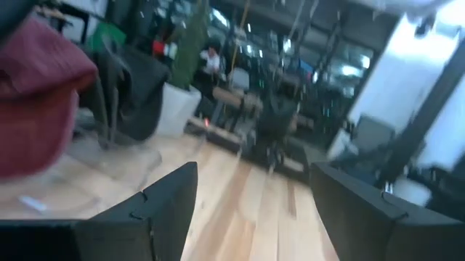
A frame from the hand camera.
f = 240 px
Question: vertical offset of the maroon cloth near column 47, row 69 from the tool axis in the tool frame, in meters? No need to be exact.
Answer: 0.03 meters up

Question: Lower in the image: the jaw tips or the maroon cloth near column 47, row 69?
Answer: the jaw tips

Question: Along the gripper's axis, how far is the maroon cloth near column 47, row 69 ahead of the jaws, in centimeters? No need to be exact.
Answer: about 20 centimeters

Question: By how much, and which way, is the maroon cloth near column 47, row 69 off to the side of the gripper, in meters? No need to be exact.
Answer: 0.24 meters left

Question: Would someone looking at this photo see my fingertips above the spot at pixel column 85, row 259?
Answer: yes

